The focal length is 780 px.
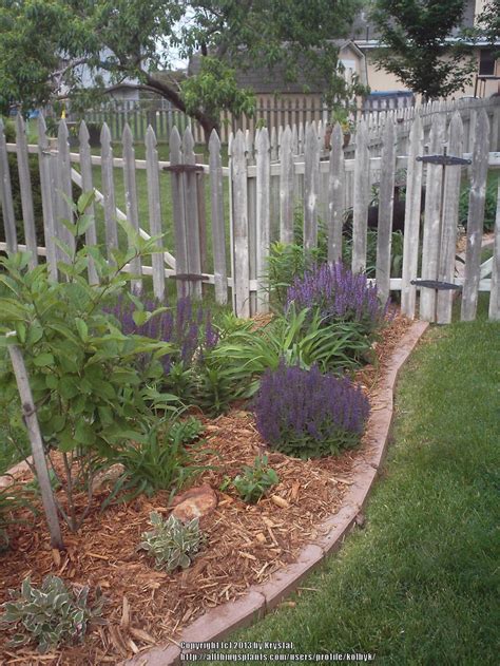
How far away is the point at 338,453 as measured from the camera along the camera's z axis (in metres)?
3.83

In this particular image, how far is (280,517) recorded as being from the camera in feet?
10.9

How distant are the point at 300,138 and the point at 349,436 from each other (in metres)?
4.74

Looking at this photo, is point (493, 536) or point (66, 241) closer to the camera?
point (493, 536)

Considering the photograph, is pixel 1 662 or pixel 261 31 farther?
pixel 261 31

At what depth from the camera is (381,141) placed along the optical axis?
947 centimetres

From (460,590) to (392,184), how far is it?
3873 mm

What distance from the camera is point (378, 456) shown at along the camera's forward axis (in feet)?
12.8

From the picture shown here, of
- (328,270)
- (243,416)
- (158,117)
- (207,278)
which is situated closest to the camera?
(243,416)

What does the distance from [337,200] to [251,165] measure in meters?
0.87

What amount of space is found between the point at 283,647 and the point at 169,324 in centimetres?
218

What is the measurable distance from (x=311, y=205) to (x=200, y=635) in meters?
4.24

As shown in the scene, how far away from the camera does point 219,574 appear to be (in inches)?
117

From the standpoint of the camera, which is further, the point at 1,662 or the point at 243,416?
the point at 243,416

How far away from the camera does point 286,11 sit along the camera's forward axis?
569 inches

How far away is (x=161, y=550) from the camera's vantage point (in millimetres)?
2949

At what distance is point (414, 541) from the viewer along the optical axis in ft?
10.6

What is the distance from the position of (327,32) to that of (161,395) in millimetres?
14011

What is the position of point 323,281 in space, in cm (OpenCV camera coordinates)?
(49, -34, 518)

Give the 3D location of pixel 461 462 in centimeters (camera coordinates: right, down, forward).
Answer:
(104, 64, 383)

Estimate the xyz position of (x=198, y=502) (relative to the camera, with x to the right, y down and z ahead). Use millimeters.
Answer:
(-218, 725, 3336)

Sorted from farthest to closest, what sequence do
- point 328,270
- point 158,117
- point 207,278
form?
point 158,117 → point 207,278 → point 328,270

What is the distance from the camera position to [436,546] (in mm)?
3170
